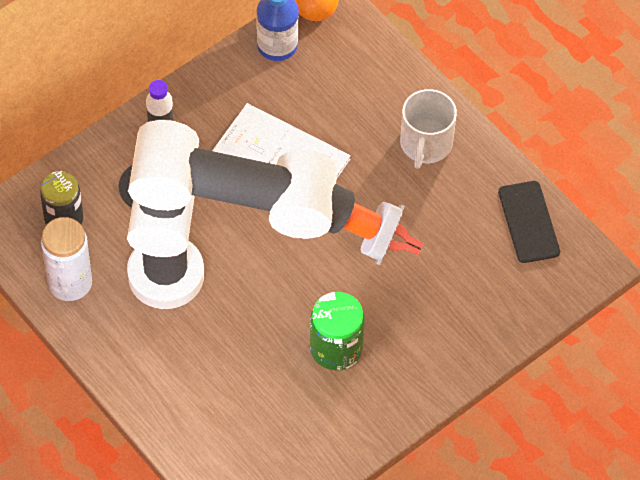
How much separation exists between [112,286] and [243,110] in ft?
1.282

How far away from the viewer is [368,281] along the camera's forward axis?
3925mm

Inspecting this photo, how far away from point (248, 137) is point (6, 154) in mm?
514

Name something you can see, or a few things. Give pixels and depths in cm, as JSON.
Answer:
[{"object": "mug", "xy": [427, 126], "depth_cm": 407.3}]

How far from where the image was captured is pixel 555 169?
4917mm

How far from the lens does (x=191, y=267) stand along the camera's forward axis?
3892mm

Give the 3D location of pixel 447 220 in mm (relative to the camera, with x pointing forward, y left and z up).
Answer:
(3986, -208, 32)

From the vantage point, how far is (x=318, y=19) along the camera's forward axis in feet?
13.625

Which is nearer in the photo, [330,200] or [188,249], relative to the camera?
[330,200]

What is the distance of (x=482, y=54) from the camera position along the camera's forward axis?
5.056 metres

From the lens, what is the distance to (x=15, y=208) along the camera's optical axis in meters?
3.982

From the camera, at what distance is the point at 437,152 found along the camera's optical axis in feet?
13.181

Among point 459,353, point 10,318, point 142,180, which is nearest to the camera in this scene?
point 142,180

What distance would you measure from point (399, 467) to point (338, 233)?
757 mm

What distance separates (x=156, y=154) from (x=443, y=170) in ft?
2.074

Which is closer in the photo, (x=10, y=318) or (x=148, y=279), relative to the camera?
(x=148, y=279)

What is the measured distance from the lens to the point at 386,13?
200.98 inches

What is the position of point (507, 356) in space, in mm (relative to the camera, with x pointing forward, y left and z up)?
(3860, -297, -184)
